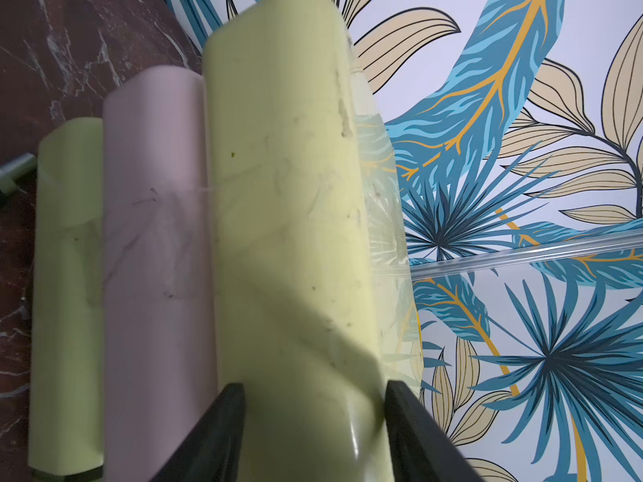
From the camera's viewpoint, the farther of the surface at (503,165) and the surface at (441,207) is the surface at (441,207).
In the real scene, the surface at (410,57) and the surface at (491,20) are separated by 104 millimeters, point to point.
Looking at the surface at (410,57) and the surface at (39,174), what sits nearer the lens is the surface at (39,174).
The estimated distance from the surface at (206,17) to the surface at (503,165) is 577 millimeters.
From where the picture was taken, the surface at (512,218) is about 689 millimeters away.
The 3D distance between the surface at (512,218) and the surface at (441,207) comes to 189 millimeters.
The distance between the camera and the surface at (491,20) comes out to 363 millimeters.
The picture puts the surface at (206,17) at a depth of 355 millimeters.
